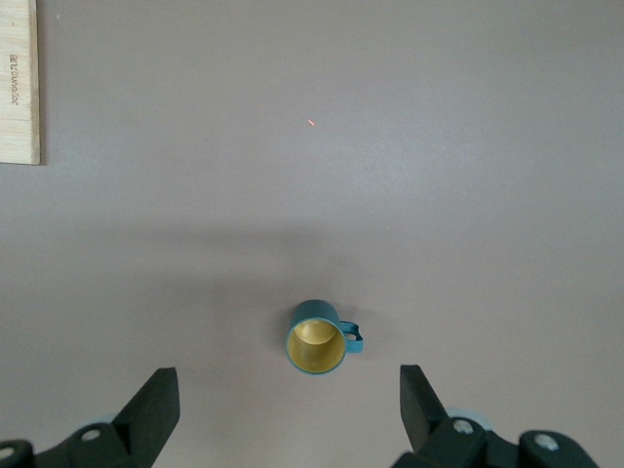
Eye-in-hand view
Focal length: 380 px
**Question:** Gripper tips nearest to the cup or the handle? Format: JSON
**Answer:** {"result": "handle"}

